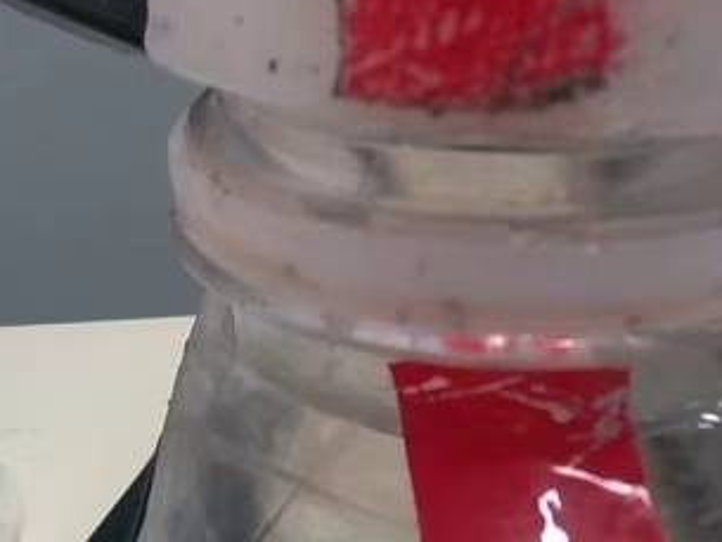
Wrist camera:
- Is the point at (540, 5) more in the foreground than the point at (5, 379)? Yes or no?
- yes
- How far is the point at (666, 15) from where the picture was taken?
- Estimated at 5.6 cm.
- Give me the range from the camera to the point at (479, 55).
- 5.6 cm from the camera.
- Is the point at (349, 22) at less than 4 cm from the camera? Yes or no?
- no
